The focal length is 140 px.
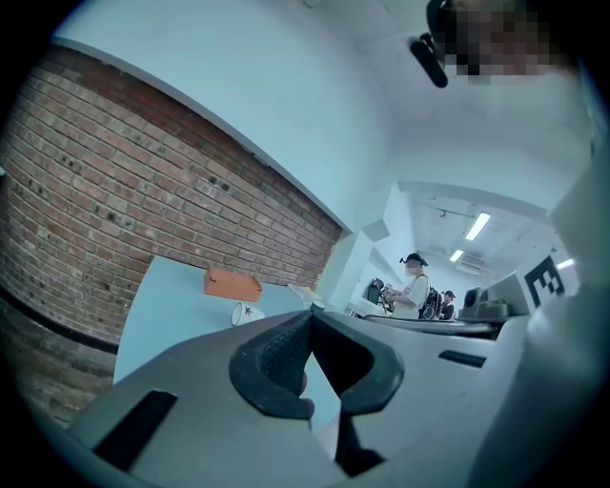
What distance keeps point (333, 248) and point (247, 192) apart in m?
0.910

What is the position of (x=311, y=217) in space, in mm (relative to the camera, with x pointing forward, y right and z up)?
(1065, 31, 183)

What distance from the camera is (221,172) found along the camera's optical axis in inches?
23.77

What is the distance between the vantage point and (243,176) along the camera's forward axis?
0.681m

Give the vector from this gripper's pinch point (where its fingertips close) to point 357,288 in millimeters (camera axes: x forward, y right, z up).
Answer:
(1913, 749, -637)

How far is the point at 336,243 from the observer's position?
134.9 centimetres

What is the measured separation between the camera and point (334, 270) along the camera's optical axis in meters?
1.275

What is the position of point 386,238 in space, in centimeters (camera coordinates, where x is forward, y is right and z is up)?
(185.4, 110.4, 4.7)

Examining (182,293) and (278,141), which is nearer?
(182,293)

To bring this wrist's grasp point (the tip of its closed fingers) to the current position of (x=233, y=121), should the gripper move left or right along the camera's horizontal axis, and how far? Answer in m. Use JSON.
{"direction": "left", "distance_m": 0.315}

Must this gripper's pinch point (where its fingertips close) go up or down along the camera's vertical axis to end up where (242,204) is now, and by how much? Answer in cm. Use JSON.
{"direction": "up", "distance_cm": 25.6}

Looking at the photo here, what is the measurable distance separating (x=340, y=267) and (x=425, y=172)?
1255 millimetres

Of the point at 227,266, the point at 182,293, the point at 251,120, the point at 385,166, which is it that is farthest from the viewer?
the point at 385,166

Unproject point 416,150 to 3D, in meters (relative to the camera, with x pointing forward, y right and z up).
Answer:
(1.209, 1.210, 1.025)

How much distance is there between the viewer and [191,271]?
0.562 meters

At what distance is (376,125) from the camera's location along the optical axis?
1148 millimetres

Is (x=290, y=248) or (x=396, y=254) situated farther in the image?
(x=396, y=254)

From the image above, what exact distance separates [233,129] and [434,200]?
3266 millimetres

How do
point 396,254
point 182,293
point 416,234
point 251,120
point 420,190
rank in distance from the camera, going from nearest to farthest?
point 182,293
point 251,120
point 420,190
point 396,254
point 416,234

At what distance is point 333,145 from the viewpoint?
0.848 m

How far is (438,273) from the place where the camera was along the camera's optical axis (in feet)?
13.003

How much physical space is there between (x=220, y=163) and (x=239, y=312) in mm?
667

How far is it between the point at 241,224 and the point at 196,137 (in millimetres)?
490

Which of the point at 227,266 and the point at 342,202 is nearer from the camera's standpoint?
the point at 227,266

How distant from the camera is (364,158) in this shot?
1109 millimetres

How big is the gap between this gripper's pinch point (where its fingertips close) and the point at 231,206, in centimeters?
73.7

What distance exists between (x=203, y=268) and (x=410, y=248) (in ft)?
14.389
